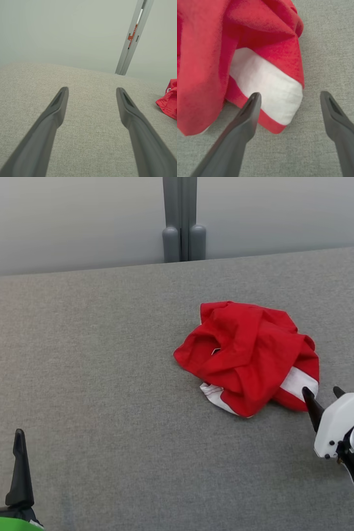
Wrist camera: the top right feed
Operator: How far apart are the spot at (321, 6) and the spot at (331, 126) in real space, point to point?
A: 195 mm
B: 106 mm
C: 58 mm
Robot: A
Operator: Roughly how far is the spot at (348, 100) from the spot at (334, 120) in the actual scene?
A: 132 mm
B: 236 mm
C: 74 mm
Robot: C
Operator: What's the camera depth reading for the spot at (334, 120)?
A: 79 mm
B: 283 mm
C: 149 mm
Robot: A
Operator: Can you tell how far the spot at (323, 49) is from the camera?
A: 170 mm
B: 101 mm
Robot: A
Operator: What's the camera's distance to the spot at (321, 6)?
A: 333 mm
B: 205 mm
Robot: B
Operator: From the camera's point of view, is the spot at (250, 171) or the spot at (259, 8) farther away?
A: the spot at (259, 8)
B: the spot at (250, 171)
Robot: B
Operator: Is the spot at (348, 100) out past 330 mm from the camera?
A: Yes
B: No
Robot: B
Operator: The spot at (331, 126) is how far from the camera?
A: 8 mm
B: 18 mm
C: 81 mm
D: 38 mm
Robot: C
